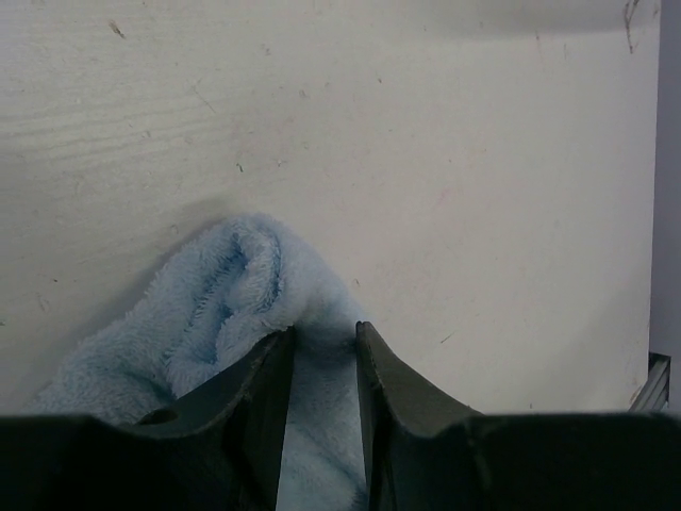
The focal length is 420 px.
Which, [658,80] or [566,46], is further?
[658,80]

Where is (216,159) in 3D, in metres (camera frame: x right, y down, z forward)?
(-0.046, -0.035, 0.145)

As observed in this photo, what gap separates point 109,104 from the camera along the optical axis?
12.2 centimetres

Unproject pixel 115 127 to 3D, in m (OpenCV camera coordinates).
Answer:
(-0.070, -0.040, 0.124)

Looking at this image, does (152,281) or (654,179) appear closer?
(152,281)

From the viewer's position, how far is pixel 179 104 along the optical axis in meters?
0.134

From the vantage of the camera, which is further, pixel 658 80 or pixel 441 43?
pixel 658 80

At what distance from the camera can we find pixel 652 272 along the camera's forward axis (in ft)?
1.831

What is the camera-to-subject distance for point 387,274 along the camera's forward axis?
0.207 meters

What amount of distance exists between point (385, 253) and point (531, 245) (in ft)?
0.492

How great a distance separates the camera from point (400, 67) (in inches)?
7.70

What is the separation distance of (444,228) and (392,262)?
44 mm

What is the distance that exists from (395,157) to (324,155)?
4.3 cm

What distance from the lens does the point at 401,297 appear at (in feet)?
0.707

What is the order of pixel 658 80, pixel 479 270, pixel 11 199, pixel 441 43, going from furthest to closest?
1. pixel 658 80
2. pixel 479 270
3. pixel 441 43
4. pixel 11 199

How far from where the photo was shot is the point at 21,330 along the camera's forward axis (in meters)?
0.115

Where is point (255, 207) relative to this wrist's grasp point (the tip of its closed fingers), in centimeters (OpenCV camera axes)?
(-2.6, -4.4, 0.8)

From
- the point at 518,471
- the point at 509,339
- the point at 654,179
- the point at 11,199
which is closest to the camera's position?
the point at 518,471

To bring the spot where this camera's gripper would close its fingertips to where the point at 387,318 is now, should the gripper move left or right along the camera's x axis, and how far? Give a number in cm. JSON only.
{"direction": "right", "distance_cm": 2.9}

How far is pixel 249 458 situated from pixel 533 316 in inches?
11.35

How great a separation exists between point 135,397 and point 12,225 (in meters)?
0.060

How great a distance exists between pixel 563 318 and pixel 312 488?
0.274 meters

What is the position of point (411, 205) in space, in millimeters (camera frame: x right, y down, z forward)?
(32, -27, 212)

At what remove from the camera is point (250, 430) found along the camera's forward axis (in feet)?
0.255

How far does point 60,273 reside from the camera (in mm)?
119

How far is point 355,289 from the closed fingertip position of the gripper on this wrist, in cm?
4.8

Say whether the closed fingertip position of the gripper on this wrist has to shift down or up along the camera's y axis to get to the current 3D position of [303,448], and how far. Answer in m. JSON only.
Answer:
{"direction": "down", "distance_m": 0.050}
